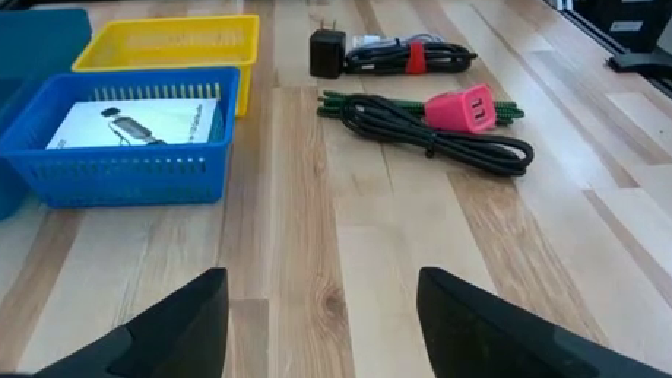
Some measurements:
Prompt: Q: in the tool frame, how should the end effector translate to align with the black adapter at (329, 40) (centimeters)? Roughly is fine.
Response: right: 3 centimetres, up: 5 centimetres

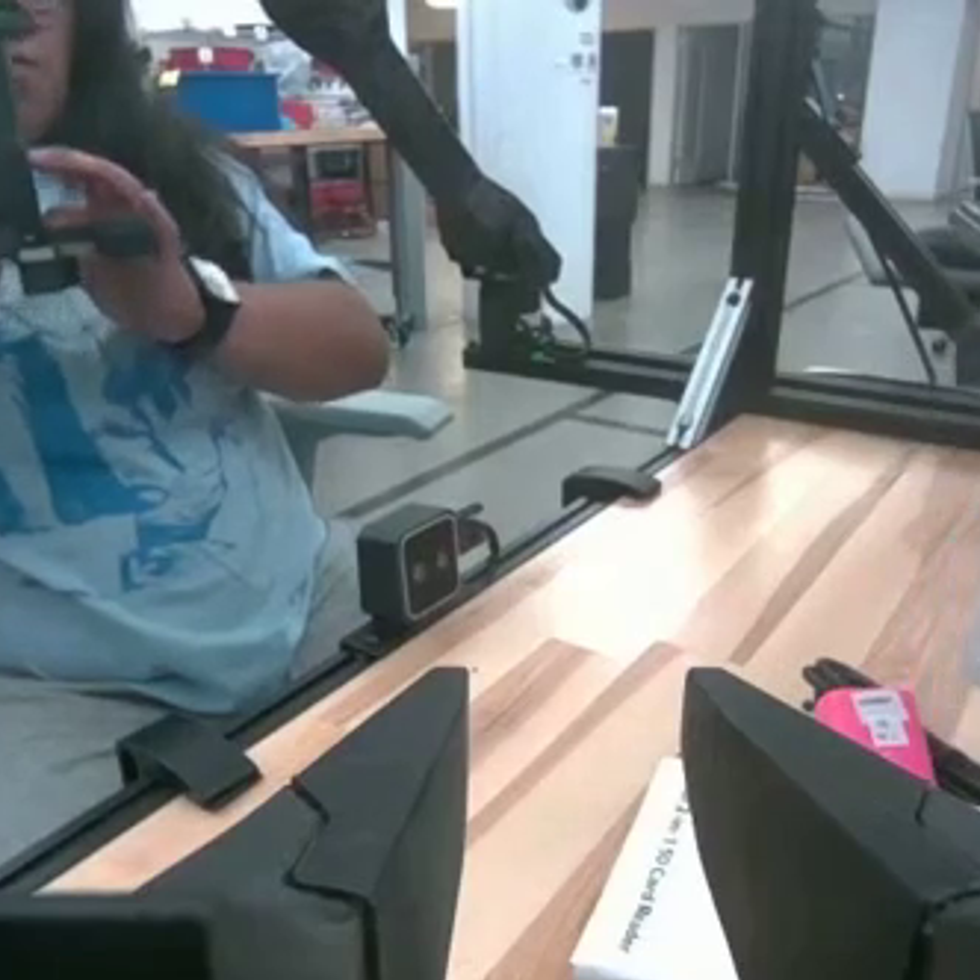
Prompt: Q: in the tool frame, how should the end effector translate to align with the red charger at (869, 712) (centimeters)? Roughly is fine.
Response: right: 12 centimetres, down: 12 centimetres

